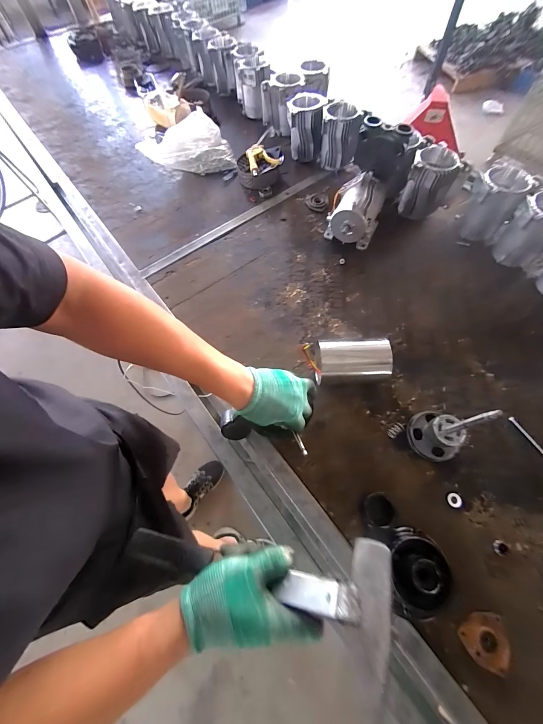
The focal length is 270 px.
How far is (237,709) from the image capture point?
948 millimetres

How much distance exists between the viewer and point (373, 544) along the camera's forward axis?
0.277 m

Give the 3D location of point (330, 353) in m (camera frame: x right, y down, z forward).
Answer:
(0.113, -0.017, 0.525)

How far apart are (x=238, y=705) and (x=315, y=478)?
1101 mm

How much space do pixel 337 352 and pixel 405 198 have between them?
522 millimetres

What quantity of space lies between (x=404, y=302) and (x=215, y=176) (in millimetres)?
720

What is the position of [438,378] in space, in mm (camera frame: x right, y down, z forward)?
(348, 34, 569)

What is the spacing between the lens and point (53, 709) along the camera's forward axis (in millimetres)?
231

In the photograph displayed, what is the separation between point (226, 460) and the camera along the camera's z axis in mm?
520

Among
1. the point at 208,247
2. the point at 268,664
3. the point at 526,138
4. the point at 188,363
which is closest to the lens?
the point at 188,363

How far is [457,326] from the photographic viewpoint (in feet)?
2.019

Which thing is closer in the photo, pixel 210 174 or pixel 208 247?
pixel 208 247

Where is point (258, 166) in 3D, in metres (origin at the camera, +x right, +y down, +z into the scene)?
(-0.039, -0.603, 0.840)

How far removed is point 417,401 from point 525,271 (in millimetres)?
462

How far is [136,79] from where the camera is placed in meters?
1.079

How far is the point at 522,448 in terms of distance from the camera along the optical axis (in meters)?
0.502

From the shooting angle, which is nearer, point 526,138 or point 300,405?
point 300,405

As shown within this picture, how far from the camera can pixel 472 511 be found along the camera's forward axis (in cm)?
46.8

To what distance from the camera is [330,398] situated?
569 mm

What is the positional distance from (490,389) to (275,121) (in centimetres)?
105.1

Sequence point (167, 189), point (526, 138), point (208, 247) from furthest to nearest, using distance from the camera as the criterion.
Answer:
1. point (526, 138)
2. point (167, 189)
3. point (208, 247)

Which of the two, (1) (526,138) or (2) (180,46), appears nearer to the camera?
(2) (180,46)

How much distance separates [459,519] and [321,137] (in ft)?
3.315
